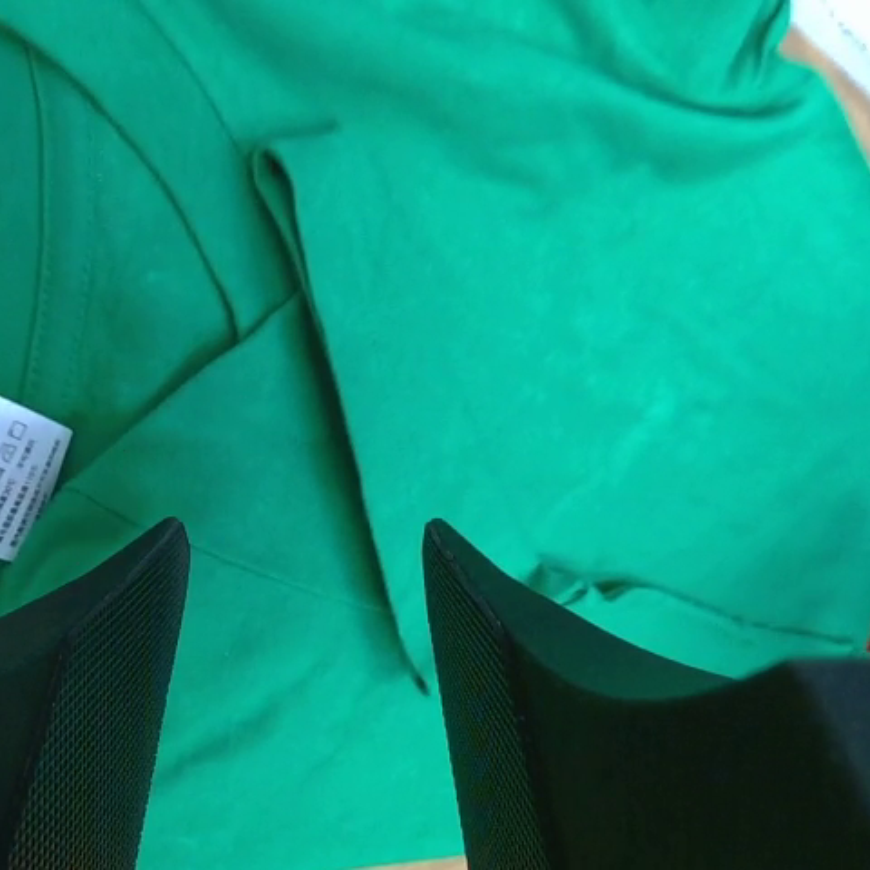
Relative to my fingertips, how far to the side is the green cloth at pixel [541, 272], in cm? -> Right 7.4 cm.
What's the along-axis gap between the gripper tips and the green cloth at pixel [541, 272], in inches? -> 4.2 in.
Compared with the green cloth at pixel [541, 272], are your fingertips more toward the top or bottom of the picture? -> Bottom.
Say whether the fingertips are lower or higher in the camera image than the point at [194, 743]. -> Higher.
